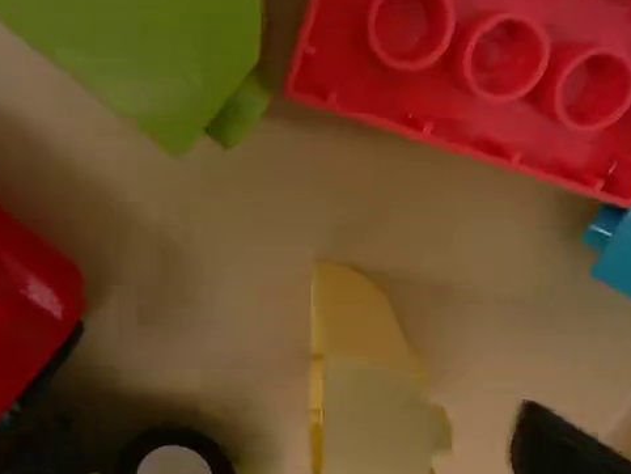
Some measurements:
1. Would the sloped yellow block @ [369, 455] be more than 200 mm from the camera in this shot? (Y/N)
N
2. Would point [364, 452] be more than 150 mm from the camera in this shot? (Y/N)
N
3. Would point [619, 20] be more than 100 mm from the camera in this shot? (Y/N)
N
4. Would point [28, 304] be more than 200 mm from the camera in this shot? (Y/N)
N
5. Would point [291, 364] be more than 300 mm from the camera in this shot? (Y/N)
N
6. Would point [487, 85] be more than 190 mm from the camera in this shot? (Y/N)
N
